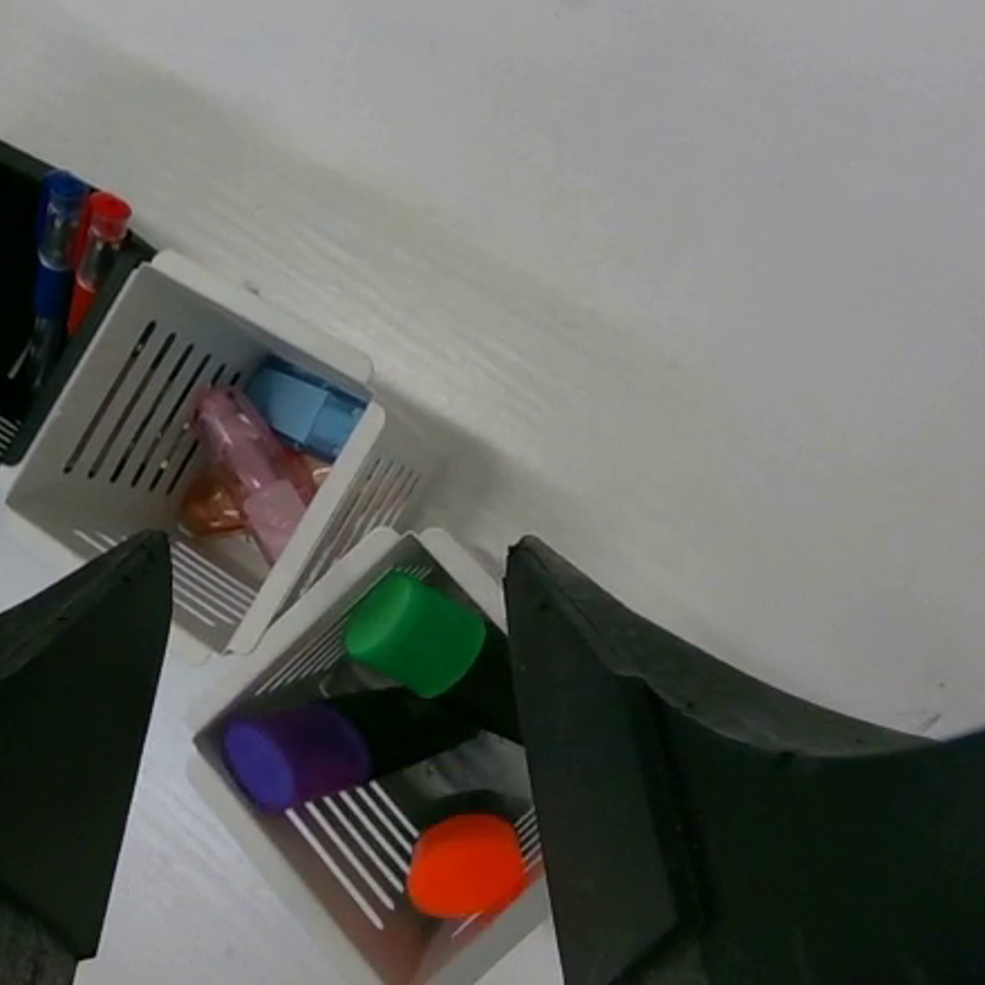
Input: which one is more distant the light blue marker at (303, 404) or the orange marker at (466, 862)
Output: the light blue marker
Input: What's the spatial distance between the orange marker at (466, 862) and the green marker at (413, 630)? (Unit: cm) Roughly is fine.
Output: 5 cm
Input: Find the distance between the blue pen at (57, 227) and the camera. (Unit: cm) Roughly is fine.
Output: 23 cm
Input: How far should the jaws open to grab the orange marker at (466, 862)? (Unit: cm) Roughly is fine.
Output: 3 cm
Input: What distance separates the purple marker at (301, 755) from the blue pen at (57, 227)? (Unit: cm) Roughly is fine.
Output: 15 cm
